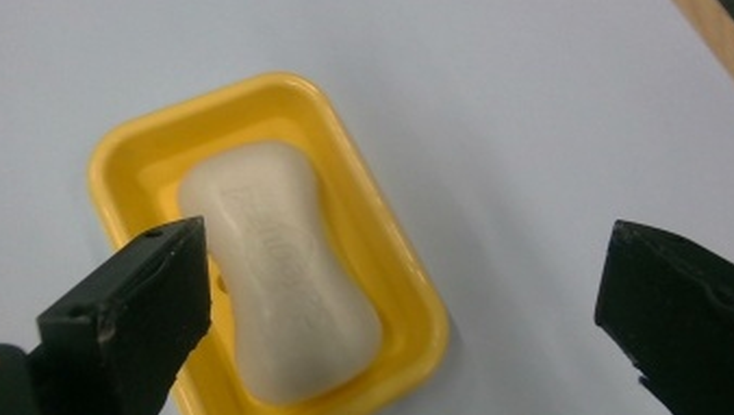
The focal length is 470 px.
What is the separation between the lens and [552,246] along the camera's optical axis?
22.6cm

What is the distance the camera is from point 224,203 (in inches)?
6.28

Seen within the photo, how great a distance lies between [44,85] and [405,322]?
18.5cm

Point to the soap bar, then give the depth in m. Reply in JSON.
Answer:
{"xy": [283, 272], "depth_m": 0.155}

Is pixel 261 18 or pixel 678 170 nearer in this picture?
pixel 261 18

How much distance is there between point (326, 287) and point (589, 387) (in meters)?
0.13

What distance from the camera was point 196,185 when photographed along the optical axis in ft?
0.54

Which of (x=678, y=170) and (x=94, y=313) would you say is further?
(x=678, y=170)

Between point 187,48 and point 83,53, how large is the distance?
0.04 m

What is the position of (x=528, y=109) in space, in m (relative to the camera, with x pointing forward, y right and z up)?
(0.250, 0.084, 0.051)

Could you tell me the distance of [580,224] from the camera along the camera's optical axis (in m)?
0.23

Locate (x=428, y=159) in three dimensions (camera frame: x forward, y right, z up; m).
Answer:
(0.229, 0.030, 0.023)

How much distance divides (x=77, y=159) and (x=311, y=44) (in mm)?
120

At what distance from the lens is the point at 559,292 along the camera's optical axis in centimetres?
21.9

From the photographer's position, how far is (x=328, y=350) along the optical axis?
0.15 m

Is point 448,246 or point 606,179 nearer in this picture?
point 448,246

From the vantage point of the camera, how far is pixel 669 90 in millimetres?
273

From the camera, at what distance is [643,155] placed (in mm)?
255
